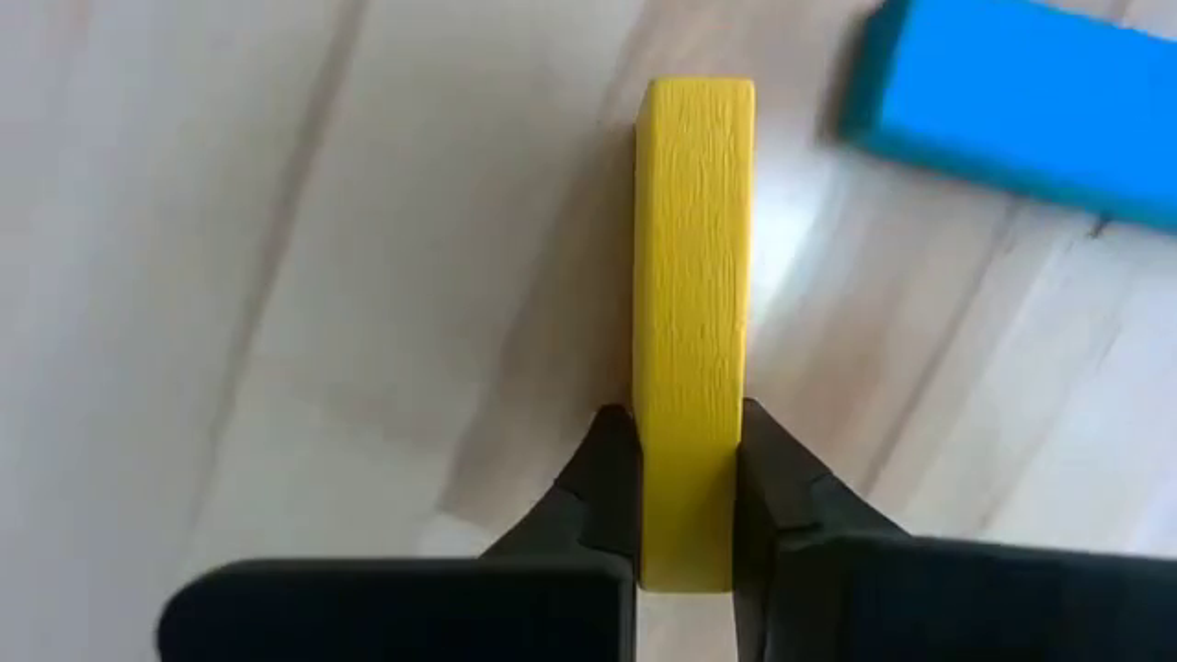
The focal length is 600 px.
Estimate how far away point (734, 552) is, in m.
0.08
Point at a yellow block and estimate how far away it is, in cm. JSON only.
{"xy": [694, 315], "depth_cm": 8.4}
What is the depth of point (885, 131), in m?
0.10
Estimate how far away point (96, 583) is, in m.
0.12
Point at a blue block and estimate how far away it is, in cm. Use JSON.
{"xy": [1030, 111], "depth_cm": 9.5}
